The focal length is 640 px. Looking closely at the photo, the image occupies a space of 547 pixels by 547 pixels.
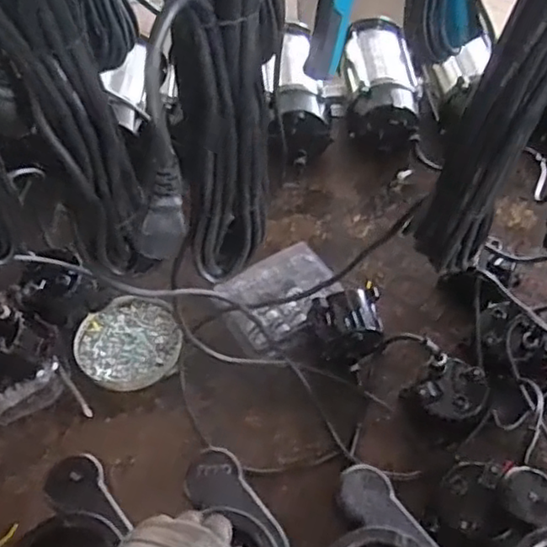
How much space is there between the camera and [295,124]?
104.2cm

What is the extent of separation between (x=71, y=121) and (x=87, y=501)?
0.36 m

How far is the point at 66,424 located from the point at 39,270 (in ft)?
0.71

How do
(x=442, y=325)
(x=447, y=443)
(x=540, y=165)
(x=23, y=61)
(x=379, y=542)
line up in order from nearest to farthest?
(x=23, y=61)
(x=379, y=542)
(x=447, y=443)
(x=442, y=325)
(x=540, y=165)

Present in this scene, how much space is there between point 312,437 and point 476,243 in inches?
15.03

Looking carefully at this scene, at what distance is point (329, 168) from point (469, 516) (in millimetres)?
612

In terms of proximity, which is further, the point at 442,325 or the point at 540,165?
the point at 540,165

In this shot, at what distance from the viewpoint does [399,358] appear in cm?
87.9

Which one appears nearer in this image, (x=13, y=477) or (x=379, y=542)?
(x=379, y=542)

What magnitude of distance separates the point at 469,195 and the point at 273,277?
0.52m

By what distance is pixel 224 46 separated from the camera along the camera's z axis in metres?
0.36

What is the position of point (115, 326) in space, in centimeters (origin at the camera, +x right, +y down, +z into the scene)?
(-22.0, 7.3, 91.0)

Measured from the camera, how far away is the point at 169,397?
874 millimetres

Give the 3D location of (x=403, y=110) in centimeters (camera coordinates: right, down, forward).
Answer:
(21.2, -26.6, 104.1)

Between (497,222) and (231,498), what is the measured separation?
676 mm

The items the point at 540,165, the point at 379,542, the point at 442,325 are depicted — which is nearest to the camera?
the point at 379,542

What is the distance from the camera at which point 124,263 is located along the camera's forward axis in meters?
0.56

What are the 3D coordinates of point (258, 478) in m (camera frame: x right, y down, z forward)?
(-0.018, 0.249, 0.787)

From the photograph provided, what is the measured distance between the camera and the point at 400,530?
0.56m

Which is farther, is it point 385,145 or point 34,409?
point 385,145

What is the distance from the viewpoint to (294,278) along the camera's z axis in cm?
95.7

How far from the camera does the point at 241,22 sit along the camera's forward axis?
348 mm

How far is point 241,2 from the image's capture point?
1.110 feet
